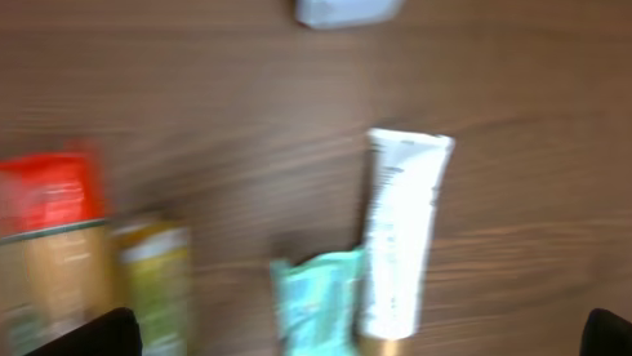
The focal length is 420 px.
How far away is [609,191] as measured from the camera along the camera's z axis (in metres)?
0.45

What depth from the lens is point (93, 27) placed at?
0.38 m

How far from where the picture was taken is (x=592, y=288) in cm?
43.9

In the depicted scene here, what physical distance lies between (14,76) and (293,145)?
23.3 cm

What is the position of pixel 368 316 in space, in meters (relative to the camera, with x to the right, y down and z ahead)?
(0.047, 0.123, 0.366)

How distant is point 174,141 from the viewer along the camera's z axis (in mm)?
381

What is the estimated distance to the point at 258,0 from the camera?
1.302 ft

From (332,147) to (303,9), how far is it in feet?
0.41

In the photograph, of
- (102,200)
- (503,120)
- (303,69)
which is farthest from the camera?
(503,120)

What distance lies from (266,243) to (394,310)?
0.13m

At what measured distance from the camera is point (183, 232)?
1.240 feet

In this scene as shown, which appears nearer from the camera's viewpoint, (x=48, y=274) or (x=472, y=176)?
(x=48, y=274)

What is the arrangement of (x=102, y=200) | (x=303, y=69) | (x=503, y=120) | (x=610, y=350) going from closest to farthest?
(x=610, y=350) < (x=102, y=200) < (x=303, y=69) < (x=503, y=120)

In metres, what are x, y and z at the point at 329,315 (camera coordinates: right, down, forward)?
(0.013, 0.123, 0.372)

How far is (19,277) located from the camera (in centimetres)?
33.3

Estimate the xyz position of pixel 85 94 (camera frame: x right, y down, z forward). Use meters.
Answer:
(-0.193, -0.070, 0.372)

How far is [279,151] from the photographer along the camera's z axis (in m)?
0.39

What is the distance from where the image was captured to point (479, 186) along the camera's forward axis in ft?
1.39

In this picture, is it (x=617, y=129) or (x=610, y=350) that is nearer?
(x=610, y=350)

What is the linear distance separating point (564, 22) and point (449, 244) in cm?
28.3

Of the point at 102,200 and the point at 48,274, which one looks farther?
the point at 102,200

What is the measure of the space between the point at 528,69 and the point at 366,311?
0.31m

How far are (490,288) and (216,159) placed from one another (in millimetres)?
304
